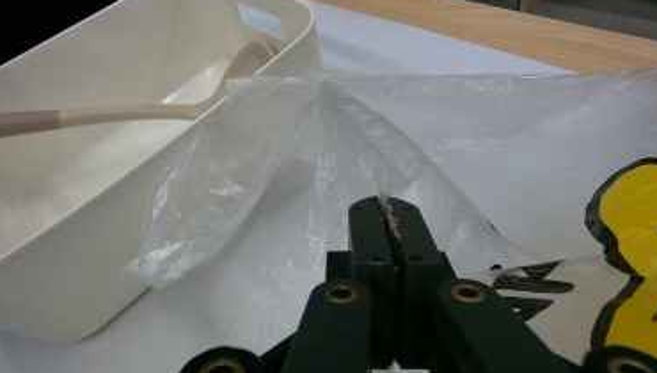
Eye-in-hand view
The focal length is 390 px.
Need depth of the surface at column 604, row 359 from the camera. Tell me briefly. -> Its depth is about 0.05 meters.
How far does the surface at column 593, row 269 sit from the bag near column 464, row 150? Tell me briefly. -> Straight line: 0.11 meters.
